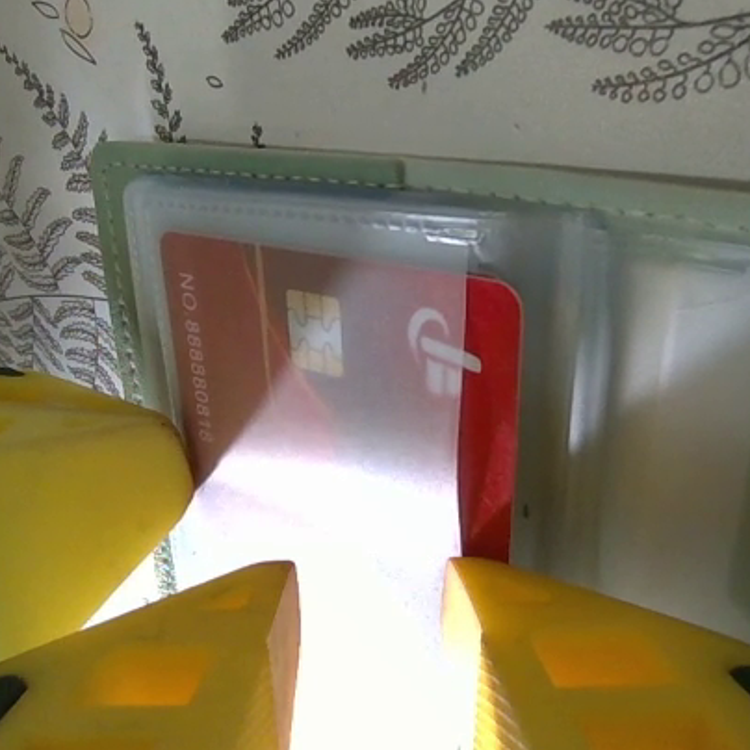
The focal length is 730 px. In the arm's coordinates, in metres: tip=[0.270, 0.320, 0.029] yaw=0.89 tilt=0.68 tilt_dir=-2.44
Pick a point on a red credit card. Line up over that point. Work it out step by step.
Red credit card: at (314, 357)
Going straight down, the gripper lands at: (431, 546)
Offset right in the image ≈ -0.020 m
Offset up in the image ≈ 0.024 m
Image right, in the arm's axes = (cos(yaw), sin(yaw)) = (cos(0.89), sin(0.89)) = (0.629, 0.777)
Image up, in the arm's axes = (-sin(yaw), cos(yaw)) = (-0.777, 0.629)
Move = offset right × image right + offset up × image up = -0.020 × (0.629, 0.777) + 0.024 × (-0.777, 0.629) = (-0.031, 0.000) m
Goal = tip + move = (0.270, 0.320) + (-0.031, 0.000) = (0.239, 0.320) m
Distance to move = √((-0.031)² + 0.000²) = 0.031 m
Lined up to begin with (within 0.02 m)? 0.031 ≥ 0.02, so no
